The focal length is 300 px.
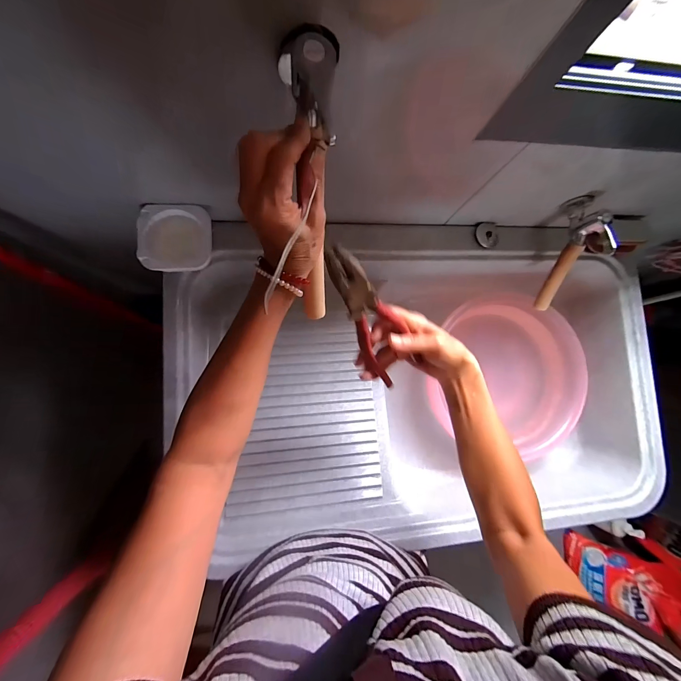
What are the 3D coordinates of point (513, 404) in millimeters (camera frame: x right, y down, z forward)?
(413, 152, 716)

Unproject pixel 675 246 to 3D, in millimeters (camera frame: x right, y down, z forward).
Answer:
(778, -217, 693)

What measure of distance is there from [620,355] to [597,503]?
29.5 cm

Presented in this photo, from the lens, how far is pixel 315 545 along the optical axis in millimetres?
397

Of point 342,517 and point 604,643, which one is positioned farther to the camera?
point 342,517

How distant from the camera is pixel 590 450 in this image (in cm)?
68.9

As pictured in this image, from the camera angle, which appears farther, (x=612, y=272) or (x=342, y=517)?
(x=612, y=272)

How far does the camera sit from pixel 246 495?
50.2 centimetres

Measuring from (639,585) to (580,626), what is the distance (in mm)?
1728

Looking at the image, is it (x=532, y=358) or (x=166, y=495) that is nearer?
(x=166, y=495)

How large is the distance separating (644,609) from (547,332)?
55.69 inches

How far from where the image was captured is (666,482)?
0.572 meters

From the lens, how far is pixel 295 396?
1.850 feet

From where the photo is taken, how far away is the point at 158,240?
446mm

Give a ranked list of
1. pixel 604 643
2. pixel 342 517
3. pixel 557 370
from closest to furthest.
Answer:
pixel 604 643
pixel 342 517
pixel 557 370

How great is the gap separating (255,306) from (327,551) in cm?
32.3

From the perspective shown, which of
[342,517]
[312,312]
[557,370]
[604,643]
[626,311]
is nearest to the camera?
[604,643]

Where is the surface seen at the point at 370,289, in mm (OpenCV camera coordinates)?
(29, -49, 290)

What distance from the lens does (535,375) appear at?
2.297 feet

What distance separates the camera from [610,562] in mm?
1289

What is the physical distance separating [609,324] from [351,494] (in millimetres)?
637

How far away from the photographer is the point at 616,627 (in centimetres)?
20.0

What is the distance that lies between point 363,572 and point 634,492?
582 mm
